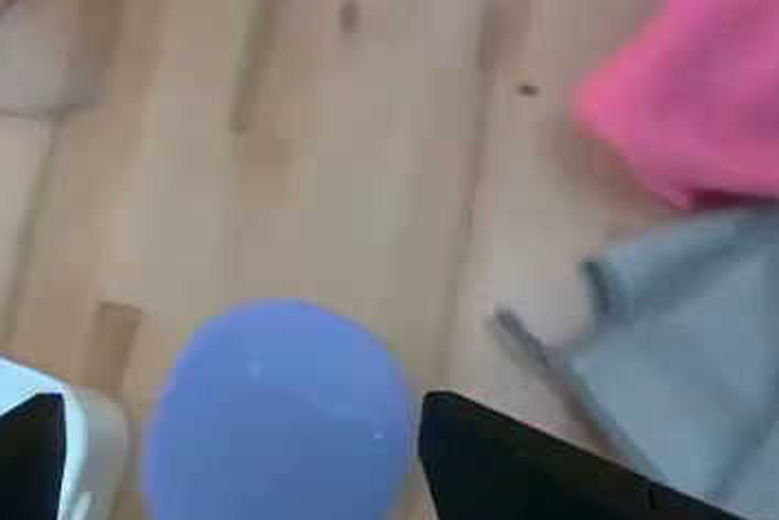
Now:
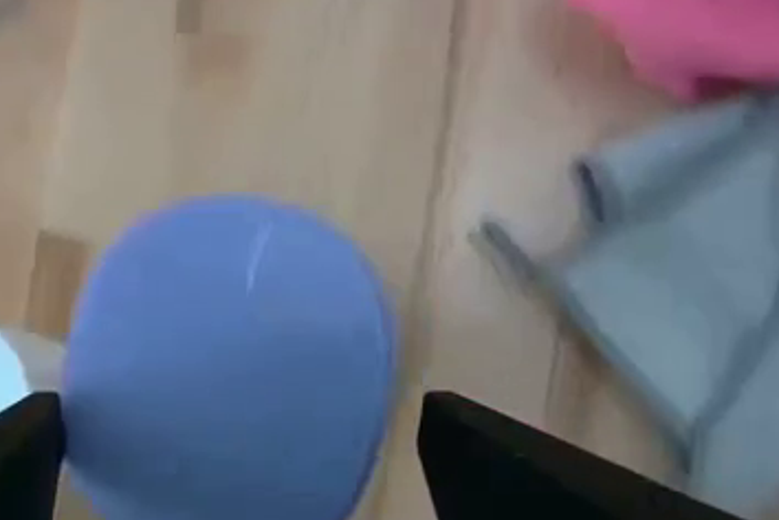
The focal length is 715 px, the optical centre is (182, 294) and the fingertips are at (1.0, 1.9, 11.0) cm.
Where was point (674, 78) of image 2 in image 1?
[672, 190]
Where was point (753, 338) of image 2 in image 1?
[751, 429]
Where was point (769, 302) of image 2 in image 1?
[766, 397]
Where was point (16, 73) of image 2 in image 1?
[86, 157]
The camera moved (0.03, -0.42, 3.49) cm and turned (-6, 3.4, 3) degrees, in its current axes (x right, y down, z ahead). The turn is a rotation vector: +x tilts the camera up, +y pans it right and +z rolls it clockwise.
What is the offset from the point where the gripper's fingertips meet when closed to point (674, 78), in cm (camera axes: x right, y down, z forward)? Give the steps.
Same point in image 1: (672, 190)
Lens distortion: small
With the camera's turn undone = (672, 190) rotated by (6, -3.4, -3) degrees = (614, 93)
Parallax in x = 614 − 674 = -60 px
Pixels from centre = 614 − 182 = 432 px
Depth = (focal length × move right − pixels from centre × move ahead) ÷ parallax = (715 × 0.03 − 432 × 3.49) ÷ (-60) = (21.45 − 1507.68) ÷ (-60) = -1486.23 ÷ (-60) = 24.8 cm
Right of the camera ≈ 17.3 cm
Down from the camera ≈ -7.6 cm
From the fingertips = (right, down, depth) − fingertips = (17.3, -7.6, 24.8) − (1.0, 1.9, 11.0) = (16.3, -9.5, 13.8) cm
Between the fingers? no
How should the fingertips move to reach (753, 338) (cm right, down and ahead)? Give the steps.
Same point in image 1: (751, 429)
Lens distortion: small
With the camera's turn undone = (751, 429) rotated by (6, -3.4, -3) degrees = (683, 321)
Parallax in x = 683 − 753 = -70 px
Pixels from centre = 683 − 182 = 501 px
Depth = (focal length × move right − pixels from centre × move ahead) ÷ parallax = (715 × 0.03 − 501 × 3.49) ÷ (-70) = (21.45 − 1748.49) ÷ (-70) = -1727.04 ÷ (-70) = 24.7 cm
Right of the camera ≈ 20.0 cm
Down from the camera ≈ 1.5 cm
From the fingertips = (right, down, depth) − fingertips = (20.0, 1.5, 24.7) − (1.0, 1.9, 11.0) = (19.0, -0.4, 13.7) cm
Between the fingers? no
